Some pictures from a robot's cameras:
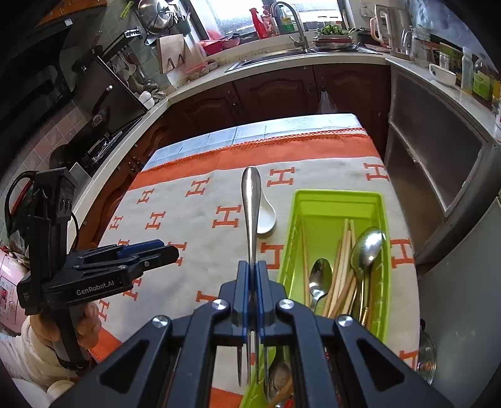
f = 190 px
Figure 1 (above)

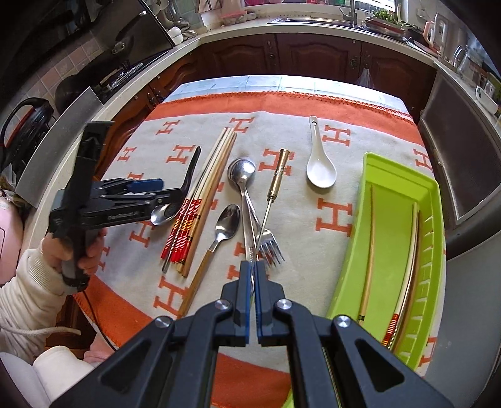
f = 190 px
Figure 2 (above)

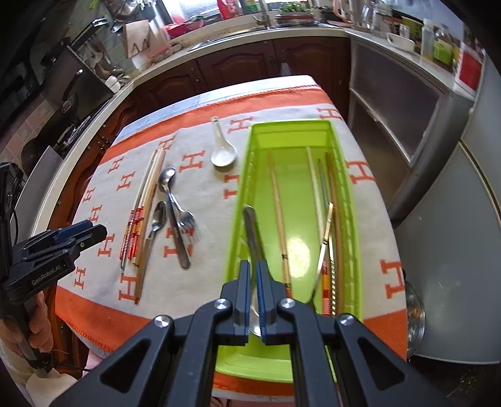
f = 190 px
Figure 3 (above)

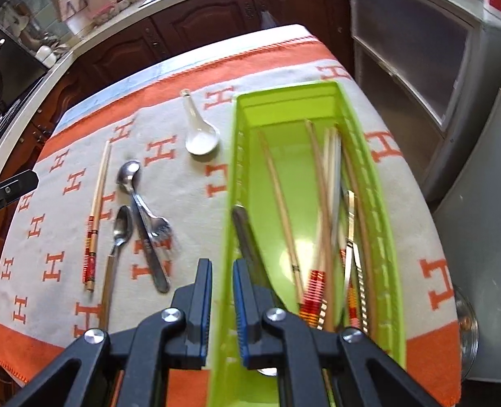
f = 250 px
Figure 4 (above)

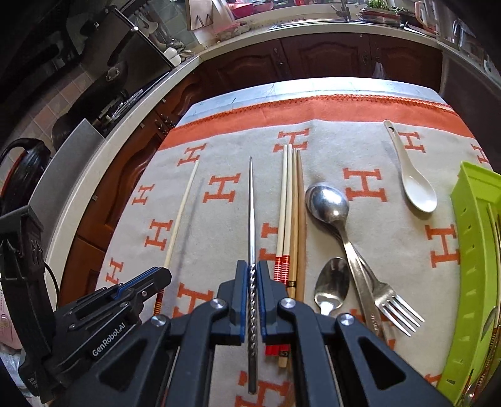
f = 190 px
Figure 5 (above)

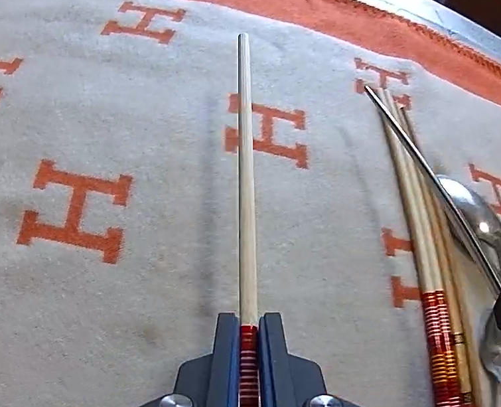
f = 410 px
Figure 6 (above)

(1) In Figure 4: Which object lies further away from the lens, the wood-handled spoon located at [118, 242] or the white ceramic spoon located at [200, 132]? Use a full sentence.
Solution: Of the wood-handled spoon located at [118, 242] and the white ceramic spoon located at [200, 132], the camera is farther from the white ceramic spoon.
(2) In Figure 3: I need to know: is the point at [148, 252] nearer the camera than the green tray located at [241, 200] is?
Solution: No
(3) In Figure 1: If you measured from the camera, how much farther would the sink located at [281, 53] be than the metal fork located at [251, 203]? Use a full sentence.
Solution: Along the viewing axis, the sink located at [281, 53] lies beyond the metal fork located at [251, 203] by 66.8 centimetres.
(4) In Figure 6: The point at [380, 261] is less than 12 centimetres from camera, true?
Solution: No
